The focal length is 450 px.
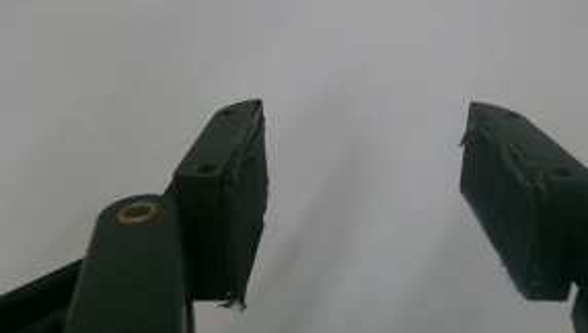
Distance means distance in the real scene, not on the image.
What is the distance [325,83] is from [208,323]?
0.317 feet

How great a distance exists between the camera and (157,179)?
16.5cm

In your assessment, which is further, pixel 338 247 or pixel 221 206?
pixel 338 247

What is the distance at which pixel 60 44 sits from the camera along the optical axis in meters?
0.18

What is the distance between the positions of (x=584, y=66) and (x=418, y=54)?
0.245 feet

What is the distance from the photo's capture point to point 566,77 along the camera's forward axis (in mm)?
178

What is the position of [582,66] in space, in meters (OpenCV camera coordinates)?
(0.125, -0.043, 0.180)

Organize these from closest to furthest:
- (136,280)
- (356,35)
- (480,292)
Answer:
1. (136,280)
2. (480,292)
3. (356,35)

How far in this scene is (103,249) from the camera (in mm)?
70

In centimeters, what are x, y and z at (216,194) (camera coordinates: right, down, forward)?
(-1.3, 0.5, 8.0)

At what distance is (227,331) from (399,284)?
0.06 metres

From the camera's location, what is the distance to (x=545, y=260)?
78 millimetres

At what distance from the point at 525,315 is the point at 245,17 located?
156mm

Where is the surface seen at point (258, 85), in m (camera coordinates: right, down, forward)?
(-0.013, -0.032, 0.174)

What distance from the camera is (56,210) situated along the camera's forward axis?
162 mm

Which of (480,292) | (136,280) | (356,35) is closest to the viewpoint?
(136,280)

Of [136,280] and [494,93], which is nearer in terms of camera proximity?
[136,280]

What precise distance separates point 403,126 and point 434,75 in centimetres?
2.7

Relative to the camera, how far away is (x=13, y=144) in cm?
16.7

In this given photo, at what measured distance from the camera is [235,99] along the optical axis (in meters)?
0.17

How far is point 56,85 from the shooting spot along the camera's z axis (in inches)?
6.80

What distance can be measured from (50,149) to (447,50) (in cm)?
15.7

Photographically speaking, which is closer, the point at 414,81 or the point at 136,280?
the point at 136,280
